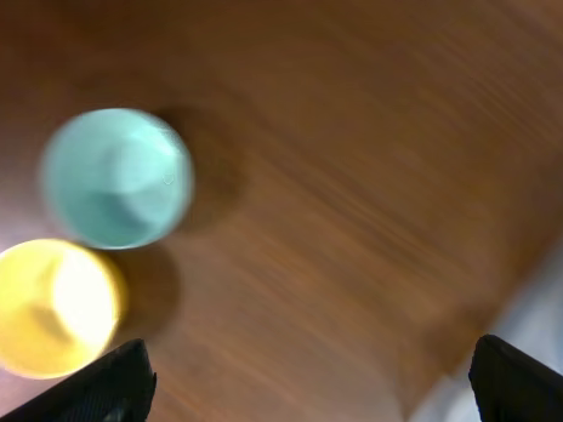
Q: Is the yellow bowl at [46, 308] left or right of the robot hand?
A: left
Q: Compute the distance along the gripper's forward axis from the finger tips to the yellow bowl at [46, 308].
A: approx. 230 millimeters
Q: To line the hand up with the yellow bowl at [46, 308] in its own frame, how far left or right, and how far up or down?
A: left: 261 millimeters and down: 172 millimeters
